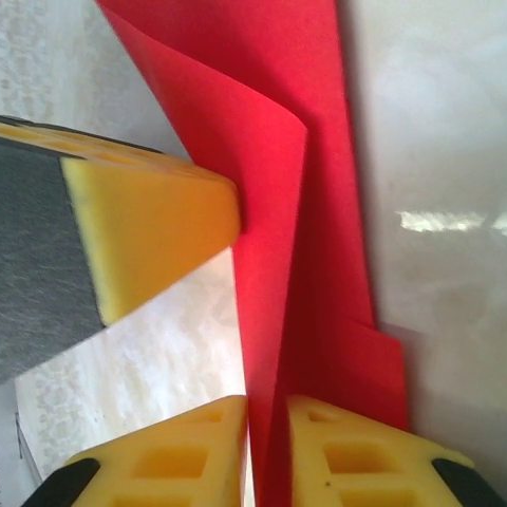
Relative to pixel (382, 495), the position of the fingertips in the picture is higher.
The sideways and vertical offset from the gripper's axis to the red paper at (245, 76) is 1 cm left and 7 cm up.
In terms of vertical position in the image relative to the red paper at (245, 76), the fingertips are further down.
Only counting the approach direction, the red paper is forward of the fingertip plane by 3 cm.
